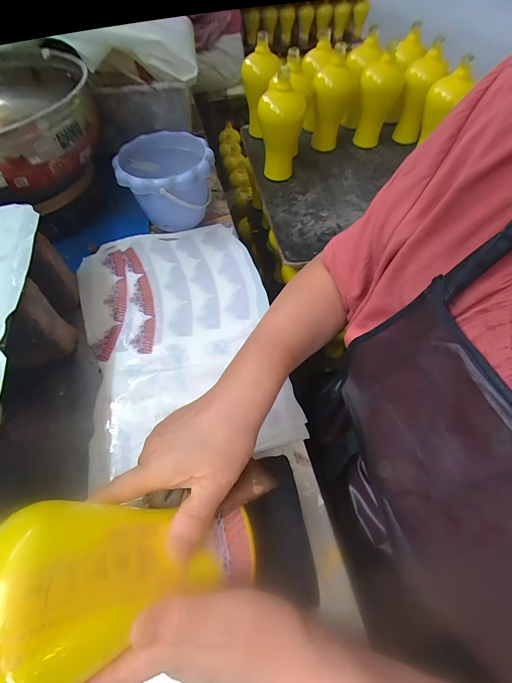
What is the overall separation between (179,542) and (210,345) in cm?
27.0

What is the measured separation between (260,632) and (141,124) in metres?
0.83

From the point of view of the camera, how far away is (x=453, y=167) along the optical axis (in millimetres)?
202

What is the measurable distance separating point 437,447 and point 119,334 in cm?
41.3

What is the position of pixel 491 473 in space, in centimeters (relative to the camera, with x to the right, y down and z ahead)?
(13.8, 7.7, 18.4)

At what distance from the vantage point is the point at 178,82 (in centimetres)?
60.5

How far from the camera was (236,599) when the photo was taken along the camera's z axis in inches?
7.54

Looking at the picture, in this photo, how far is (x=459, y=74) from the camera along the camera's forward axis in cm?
68.4

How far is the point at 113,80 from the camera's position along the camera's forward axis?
624mm

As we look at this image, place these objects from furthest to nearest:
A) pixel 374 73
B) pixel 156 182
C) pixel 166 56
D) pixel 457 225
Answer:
pixel 374 73
pixel 166 56
pixel 156 182
pixel 457 225

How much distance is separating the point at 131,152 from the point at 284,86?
379 millimetres

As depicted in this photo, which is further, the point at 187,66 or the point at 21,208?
the point at 187,66

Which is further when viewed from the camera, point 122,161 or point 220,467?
point 122,161

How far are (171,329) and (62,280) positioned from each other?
0.532 feet

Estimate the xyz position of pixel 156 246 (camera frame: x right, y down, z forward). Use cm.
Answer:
(-17.2, -16.4, 54.2)

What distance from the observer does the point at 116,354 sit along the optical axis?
44.0 cm

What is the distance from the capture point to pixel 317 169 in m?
0.89

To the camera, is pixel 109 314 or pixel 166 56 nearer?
pixel 109 314

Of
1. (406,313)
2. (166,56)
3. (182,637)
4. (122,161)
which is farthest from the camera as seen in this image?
(166,56)

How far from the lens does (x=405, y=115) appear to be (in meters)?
0.84

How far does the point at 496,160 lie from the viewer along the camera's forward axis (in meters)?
0.18

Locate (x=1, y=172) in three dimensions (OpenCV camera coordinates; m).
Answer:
(-0.324, -0.215, 0.400)
